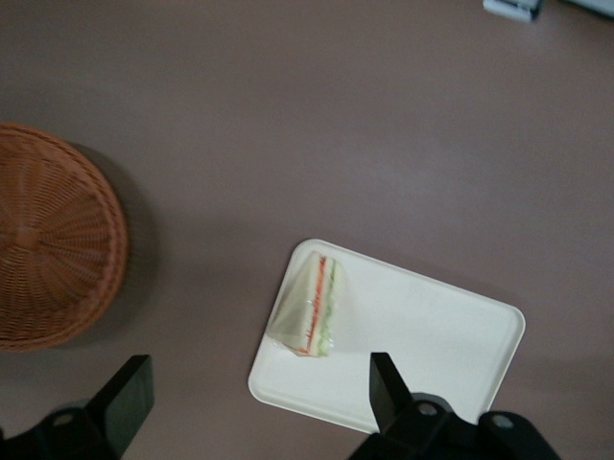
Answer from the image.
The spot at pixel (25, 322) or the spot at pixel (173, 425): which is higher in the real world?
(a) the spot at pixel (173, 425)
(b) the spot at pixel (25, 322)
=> (b) the spot at pixel (25, 322)
